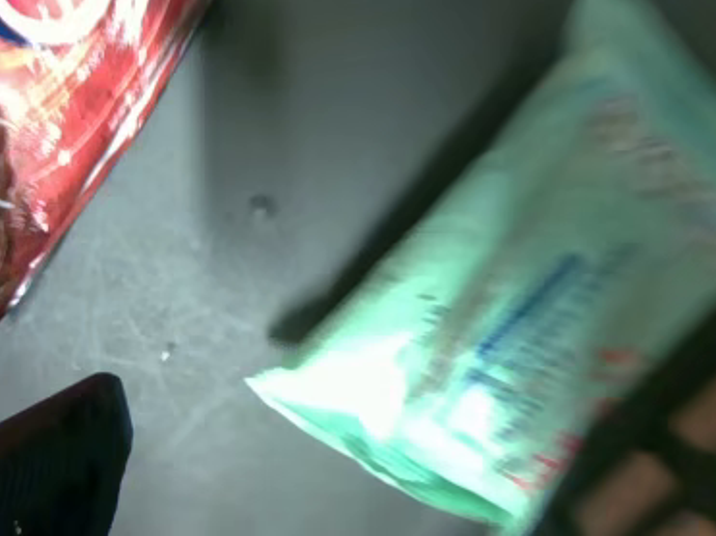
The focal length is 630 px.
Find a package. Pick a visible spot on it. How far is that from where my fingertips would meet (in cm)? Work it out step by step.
Where the fingertips would meet: pixel (416, 412), depth ≈ 9.5 cm
Package: pixel (633, 195), depth ≈ 14.3 cm
Forward = object depth - fingertip depth = 14.3 - 9.5 = 4.8 cm
Right of the fingertips ≈ 4.9 cm
Down from the fingertips ≈ -3.3 cm
Total distance = √(forward² + right² + down²) = √(4.8² + 4.9² + (-3.3)²) = 7.6 cm
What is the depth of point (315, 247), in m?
0.161
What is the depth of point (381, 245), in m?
0.164
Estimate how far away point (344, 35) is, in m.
0.153
